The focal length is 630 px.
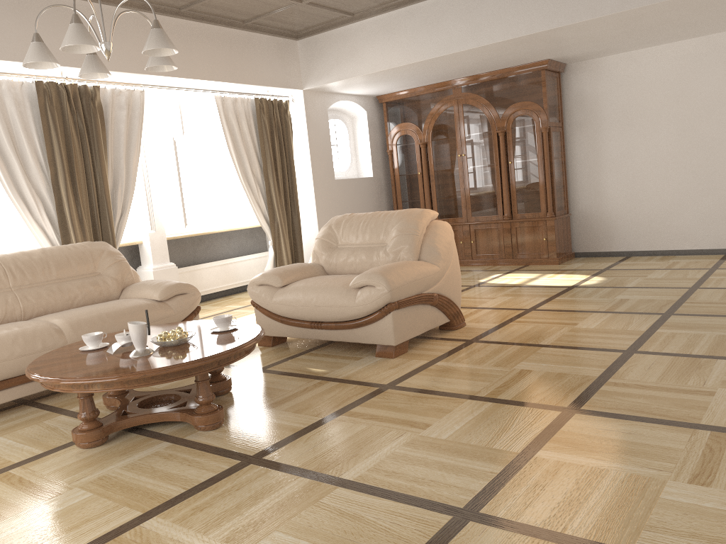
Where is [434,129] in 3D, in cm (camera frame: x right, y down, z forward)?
(91, -181, 797)

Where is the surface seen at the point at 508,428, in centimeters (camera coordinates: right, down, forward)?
(62, 67, 267)

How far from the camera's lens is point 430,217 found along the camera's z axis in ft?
15.0

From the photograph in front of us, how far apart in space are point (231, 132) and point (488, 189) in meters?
3.12

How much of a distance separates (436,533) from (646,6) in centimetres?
478

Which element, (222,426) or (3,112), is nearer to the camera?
(222,426)

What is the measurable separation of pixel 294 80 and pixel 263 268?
229 cm

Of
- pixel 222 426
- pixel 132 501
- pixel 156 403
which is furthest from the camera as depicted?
pixel 156 403

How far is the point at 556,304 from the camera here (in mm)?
5089

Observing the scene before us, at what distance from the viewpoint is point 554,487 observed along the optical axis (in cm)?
213

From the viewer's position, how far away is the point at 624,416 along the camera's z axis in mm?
2669

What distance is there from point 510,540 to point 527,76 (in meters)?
6.27

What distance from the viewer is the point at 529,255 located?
7441mm

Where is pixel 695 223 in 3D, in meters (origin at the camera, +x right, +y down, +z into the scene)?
(3.64, -0.53, 6.87)

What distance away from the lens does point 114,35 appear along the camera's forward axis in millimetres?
5406

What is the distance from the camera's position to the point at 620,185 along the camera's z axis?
23.9 feet

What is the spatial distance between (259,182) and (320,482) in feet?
16.7

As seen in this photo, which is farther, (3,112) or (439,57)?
(439,57)

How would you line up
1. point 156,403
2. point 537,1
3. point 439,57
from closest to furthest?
1. point 156,403
2. point 537,1
3. point 439,57

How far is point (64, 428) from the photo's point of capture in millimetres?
3266

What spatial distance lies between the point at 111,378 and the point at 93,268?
7.22ft

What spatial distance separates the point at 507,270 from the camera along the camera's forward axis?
7.23m

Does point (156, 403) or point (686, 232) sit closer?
point (156, 403)
